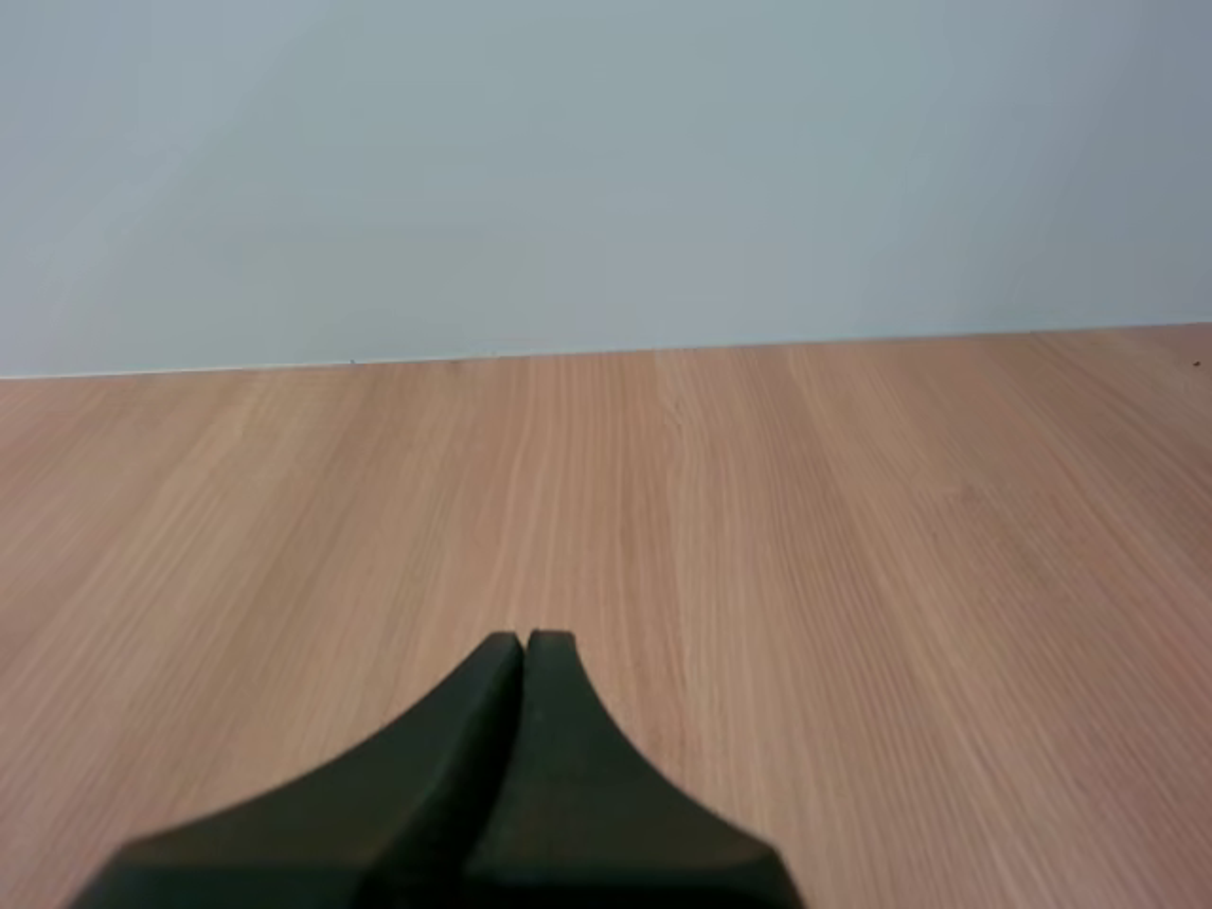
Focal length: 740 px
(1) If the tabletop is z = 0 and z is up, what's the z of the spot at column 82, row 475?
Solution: 0.000 m
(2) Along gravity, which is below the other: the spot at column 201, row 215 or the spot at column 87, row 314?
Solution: the spot at column 87, row 314
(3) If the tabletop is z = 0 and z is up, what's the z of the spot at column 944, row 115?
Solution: 0.135 m
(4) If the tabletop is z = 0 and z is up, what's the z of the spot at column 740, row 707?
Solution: 0.000 m
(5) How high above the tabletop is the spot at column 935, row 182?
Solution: 0.099 m
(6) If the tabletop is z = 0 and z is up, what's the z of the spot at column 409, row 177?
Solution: 0.118 m
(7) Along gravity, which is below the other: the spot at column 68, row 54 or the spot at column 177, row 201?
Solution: the spot at column 177, row 201
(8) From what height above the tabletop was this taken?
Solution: 0.222 m
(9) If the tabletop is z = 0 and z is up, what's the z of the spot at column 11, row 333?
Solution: 0.034 m
